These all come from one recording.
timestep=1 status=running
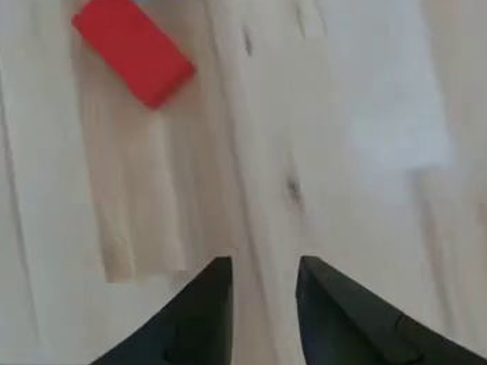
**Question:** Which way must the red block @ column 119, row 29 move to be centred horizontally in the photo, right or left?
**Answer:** Right

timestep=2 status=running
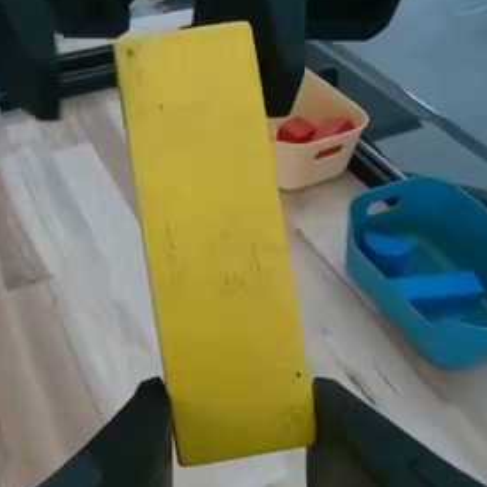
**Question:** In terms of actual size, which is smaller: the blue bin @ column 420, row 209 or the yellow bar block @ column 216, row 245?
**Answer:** The yellow bar block

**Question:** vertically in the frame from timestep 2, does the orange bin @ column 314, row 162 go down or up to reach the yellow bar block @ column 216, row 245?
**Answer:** Down

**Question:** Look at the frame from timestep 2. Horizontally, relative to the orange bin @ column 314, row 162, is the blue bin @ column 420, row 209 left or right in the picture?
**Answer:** Right

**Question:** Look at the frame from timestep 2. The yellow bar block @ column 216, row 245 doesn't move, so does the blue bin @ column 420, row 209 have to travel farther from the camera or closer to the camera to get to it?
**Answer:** Closer

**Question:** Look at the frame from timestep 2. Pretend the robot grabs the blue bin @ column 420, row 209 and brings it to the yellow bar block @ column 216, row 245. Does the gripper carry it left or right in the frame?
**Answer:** Left

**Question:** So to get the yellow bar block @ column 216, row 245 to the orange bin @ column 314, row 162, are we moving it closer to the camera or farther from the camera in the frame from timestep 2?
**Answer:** Farther

